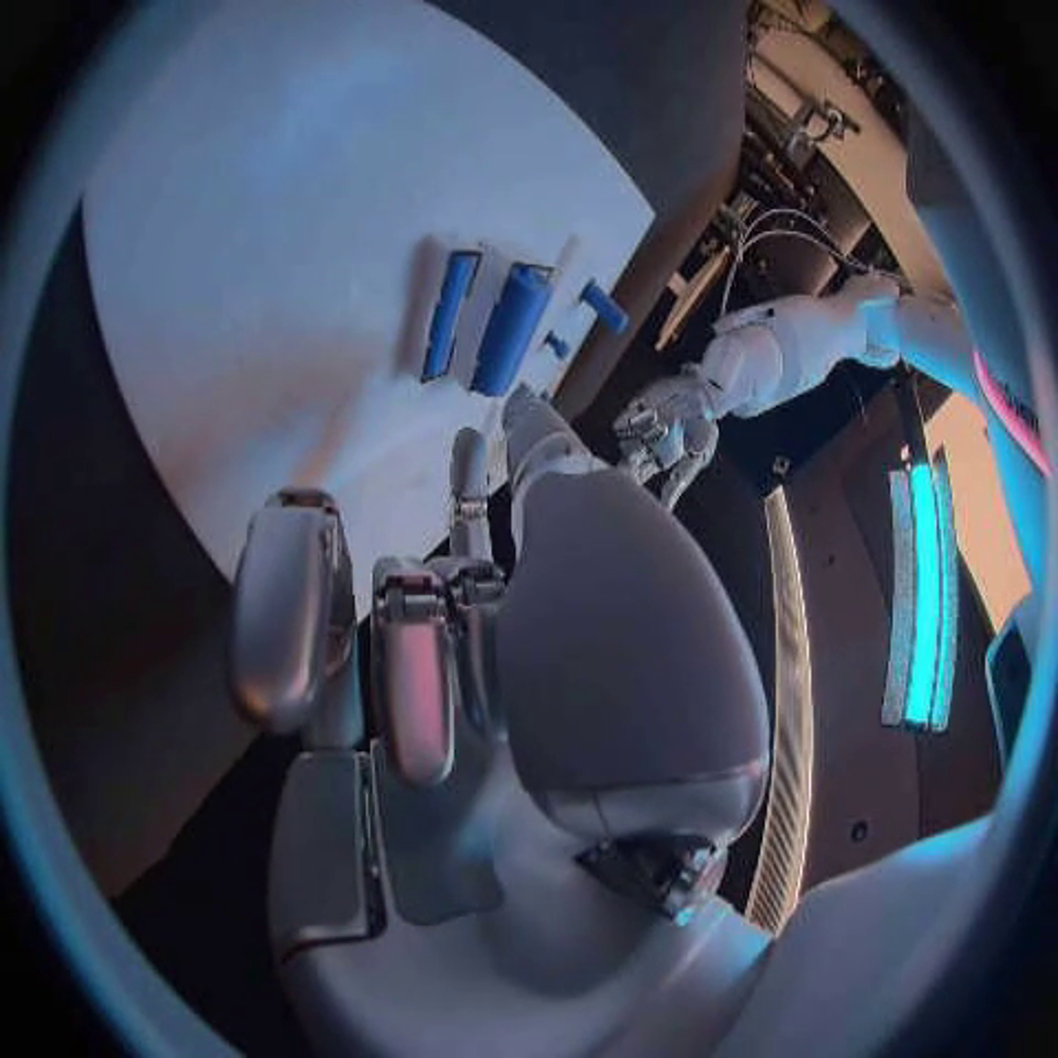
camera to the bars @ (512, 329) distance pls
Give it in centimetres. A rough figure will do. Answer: about 14 centimetres
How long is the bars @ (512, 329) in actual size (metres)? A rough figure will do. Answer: about 0.06 metres
